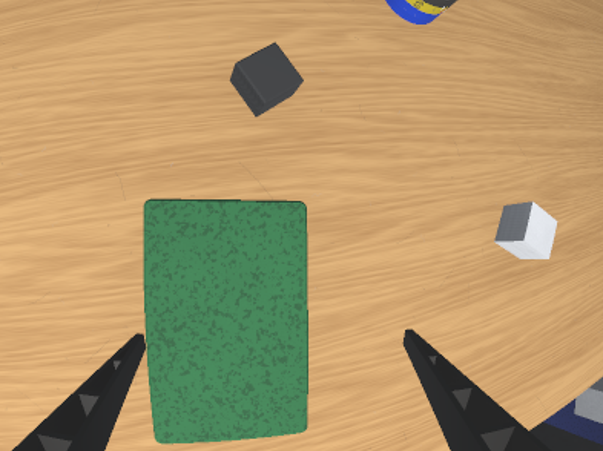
**Which is nearest the camera out of the spot at pixel (428, 246) and the sponge at (226, 318)?**
the sponge at (226, 318)

**between the spot at pixel (398, 302) and the spot at pixel (247, 391) which is further from camera**
the spot at pixel (398, 302)

**Is the camera closer to the spot at pixel (413, 167) than to the spot at pixel (151, 19)?**
no

